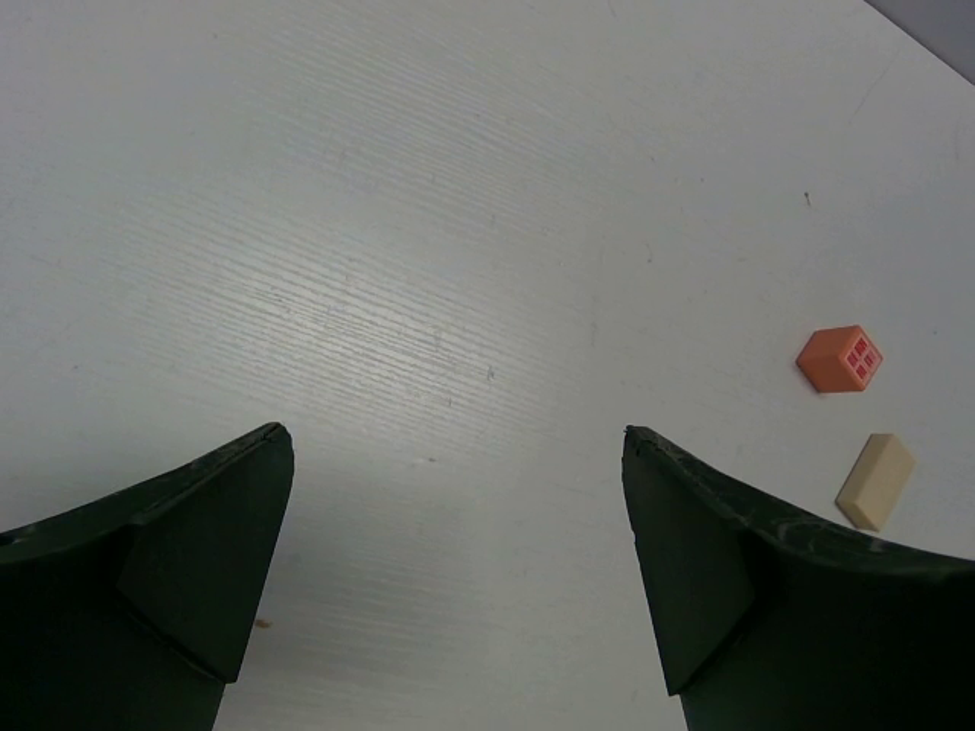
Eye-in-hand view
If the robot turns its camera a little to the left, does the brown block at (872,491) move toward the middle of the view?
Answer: No.
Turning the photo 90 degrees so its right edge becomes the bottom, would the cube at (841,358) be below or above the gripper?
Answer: Below.
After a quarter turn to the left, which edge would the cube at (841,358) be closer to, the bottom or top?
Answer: Top.
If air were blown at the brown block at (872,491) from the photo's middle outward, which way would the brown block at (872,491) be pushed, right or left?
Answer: Right.
